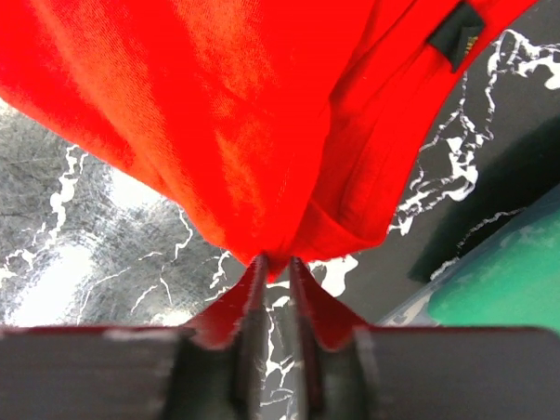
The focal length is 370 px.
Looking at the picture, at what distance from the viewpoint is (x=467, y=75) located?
0.142 meters

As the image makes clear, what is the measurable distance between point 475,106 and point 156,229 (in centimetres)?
14.9

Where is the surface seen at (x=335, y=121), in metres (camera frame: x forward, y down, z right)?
(0.144, -0.035, 0.022)

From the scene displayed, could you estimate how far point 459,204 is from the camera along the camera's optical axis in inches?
6.69

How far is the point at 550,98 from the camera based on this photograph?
0.484ft

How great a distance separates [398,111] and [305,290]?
8.4cm

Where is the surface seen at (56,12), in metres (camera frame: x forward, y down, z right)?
(0.117, -0.063, -0.072)

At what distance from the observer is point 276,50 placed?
127 mm

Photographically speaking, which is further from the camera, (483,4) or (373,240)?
(373,240)

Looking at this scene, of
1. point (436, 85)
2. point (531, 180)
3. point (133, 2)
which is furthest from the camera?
point (531, 180)

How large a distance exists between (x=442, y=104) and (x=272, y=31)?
7.4cm

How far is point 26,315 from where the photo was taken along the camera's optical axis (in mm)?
192

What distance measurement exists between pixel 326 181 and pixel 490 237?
0.090 m

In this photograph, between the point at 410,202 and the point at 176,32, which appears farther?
the point at 410,202

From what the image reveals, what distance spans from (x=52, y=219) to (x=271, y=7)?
132mm

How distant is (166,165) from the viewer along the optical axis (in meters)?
0.135

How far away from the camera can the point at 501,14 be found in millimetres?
130

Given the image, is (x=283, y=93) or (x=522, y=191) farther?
(x=522, y=191)

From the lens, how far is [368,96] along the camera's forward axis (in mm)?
141

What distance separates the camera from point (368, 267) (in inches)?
7.31

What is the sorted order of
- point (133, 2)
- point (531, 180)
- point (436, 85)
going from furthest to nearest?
point (531, 180) > point (436, 85) > point (133, 2)

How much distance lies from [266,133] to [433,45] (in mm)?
70

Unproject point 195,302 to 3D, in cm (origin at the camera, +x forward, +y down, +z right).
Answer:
(19.2, 4.9, -4.5)
